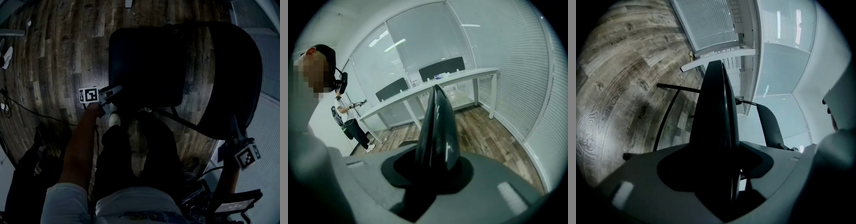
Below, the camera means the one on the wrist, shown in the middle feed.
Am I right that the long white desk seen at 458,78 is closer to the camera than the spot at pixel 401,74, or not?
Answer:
yep
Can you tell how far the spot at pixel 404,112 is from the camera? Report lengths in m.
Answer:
1.498
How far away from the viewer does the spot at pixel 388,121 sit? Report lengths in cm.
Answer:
166.0
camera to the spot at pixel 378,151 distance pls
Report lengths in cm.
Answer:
108.2
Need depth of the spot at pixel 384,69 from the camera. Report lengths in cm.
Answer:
100.8
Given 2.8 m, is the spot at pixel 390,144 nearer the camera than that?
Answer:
yep
